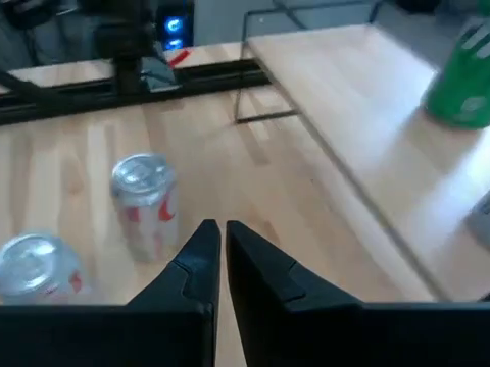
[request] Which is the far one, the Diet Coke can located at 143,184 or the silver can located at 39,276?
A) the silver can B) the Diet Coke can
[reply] B) the Diet Coke can
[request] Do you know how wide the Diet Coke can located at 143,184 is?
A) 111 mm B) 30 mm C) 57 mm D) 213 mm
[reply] C) 57 mm
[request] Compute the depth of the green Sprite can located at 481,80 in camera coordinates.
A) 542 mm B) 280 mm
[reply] B) 280 mm
